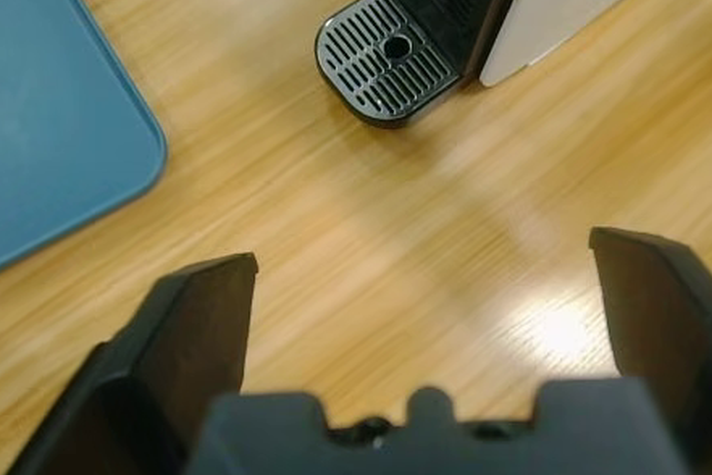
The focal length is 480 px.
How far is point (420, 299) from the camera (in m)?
0.326
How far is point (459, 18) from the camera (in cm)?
28.7
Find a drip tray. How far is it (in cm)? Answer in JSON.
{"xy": [378, 58], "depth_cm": 32.3}
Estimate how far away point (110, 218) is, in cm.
30.4
